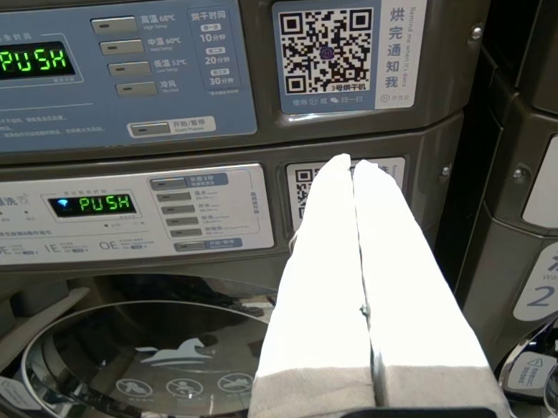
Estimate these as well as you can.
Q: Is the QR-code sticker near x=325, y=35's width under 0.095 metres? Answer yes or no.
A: yes
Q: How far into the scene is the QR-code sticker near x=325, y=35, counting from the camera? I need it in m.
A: 0.310
